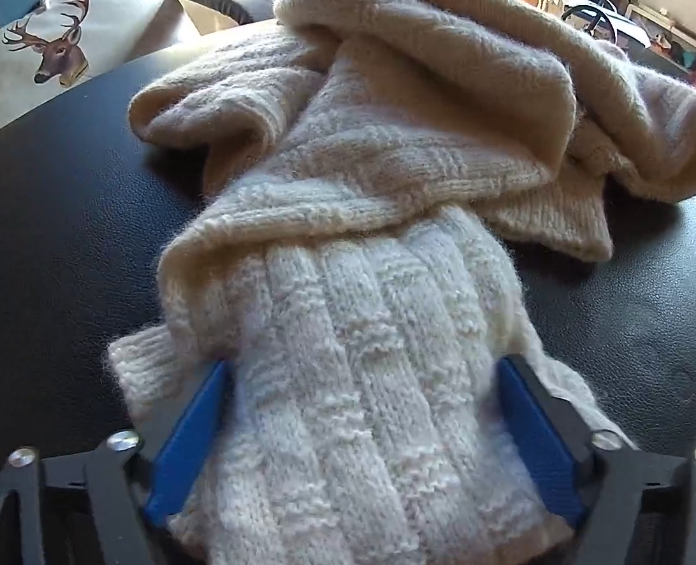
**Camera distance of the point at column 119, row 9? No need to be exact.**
48 centimeters or so.

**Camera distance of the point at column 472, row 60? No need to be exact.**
14 centimeters or so.

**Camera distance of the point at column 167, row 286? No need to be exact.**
11 centimeters or so.

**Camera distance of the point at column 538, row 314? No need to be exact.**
15 centimeters or so.

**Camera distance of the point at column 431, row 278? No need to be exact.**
11 centimeters or so.

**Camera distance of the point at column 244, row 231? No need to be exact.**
11 centimeters or so.

